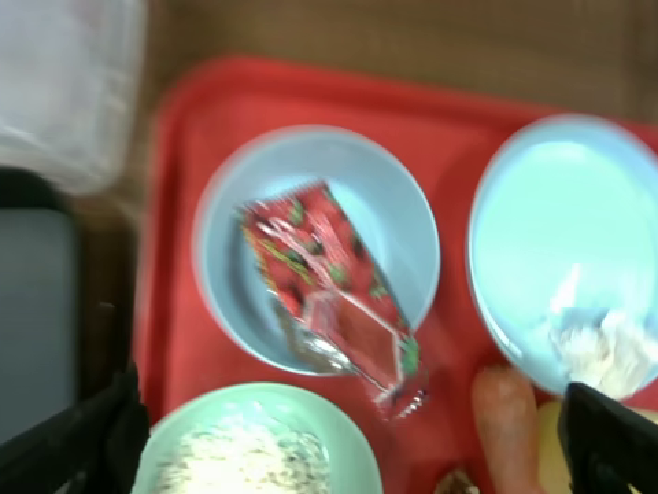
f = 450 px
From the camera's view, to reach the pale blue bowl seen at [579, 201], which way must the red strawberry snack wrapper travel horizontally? Right
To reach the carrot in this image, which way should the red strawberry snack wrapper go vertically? Down
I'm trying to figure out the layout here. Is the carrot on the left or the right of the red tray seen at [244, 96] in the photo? Right
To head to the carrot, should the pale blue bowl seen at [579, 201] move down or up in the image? Down
